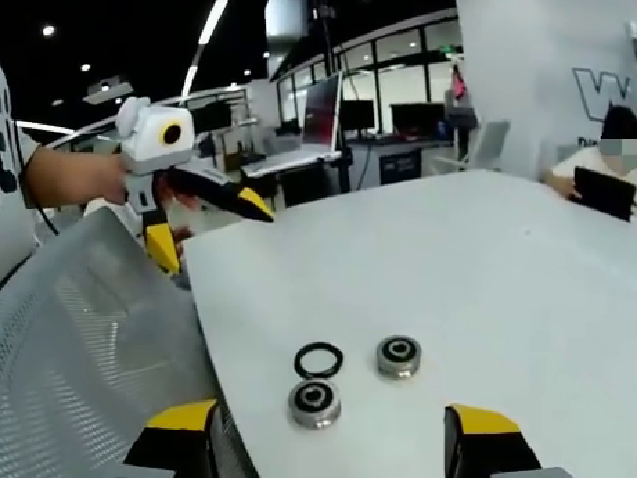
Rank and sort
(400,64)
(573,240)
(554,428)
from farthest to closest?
(400,64)
(573,240)
(554,428)

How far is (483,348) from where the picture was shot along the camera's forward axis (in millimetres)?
245

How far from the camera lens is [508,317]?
0.28m

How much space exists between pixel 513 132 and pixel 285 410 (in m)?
2.45

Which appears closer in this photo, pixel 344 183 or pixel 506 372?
pixel 506 372

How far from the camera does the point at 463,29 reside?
1814 mm

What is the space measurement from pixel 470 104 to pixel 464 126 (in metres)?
0.21

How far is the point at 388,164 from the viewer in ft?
7.05

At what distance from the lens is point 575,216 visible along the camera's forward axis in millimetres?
540

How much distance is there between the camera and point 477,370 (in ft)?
0.73

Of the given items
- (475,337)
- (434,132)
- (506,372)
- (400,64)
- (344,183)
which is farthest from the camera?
(400,64)

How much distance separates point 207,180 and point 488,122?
172.3 centimetres

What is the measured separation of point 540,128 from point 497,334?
2255mm

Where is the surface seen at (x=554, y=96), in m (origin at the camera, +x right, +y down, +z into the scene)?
(1.733, -1.128, 1.454)

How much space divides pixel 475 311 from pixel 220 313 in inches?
12.43

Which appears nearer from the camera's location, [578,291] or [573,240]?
[578,291]

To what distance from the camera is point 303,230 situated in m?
0.59

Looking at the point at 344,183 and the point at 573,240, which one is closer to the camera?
the point at 573,240

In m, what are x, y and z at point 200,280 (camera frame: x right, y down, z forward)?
(-0.192, 0.065, 0.442)

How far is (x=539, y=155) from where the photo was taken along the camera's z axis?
5.651ft

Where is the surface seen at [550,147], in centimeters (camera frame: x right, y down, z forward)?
(174.8, -74.7, 163.2)

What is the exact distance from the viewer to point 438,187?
2.677 ft

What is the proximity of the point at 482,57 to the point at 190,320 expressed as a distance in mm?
2632
